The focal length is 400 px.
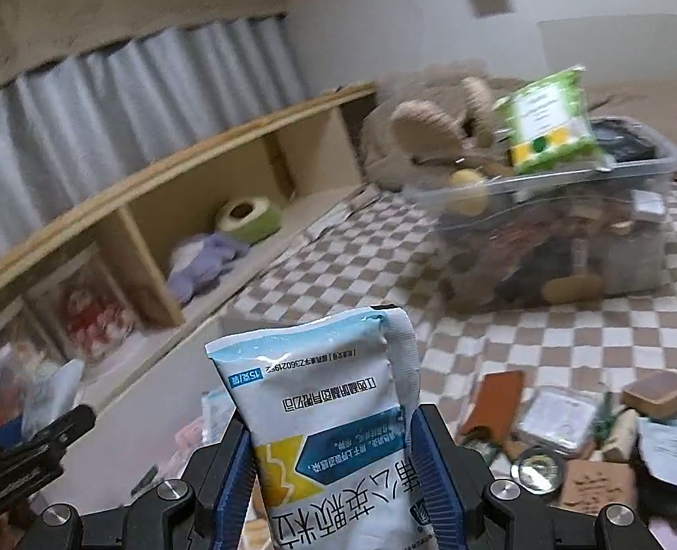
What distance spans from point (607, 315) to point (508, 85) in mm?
700

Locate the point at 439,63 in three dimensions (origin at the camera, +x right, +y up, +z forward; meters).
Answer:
(0.302, 0.645, 1.076)

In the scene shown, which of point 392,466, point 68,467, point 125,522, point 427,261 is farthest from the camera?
point 427,261

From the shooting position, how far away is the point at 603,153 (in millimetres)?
342

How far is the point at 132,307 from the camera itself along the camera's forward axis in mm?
660

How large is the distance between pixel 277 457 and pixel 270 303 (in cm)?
58.3

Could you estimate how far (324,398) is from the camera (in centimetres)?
10.4

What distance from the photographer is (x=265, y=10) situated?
1.121m

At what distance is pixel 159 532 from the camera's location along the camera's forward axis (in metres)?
0.057

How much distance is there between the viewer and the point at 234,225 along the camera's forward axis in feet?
2.835

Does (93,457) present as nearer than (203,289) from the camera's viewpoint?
Yes

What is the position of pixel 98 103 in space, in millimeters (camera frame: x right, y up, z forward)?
(-603, 448, 825)

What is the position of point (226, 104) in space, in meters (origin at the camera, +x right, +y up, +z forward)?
(-0.317, 0.491, 1.048)

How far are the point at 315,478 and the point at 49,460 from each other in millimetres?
188

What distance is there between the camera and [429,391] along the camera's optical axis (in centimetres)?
39.9

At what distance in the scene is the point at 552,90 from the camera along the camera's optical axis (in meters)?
0.381

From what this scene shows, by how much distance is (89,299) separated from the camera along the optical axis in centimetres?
59.2

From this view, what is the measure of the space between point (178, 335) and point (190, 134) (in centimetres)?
61.6

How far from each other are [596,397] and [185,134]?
3.456 ft

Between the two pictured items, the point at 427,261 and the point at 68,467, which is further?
the point at 427,261

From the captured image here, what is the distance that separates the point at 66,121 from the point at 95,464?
820 mm

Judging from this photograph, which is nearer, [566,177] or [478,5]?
[566,177]

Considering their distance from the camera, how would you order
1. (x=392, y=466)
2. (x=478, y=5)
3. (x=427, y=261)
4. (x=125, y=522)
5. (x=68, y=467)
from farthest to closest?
(x=478, y=5) → (x=427, y=261) → (x=68, y=467) → (x=392, y=466) → (x=125, y=522)
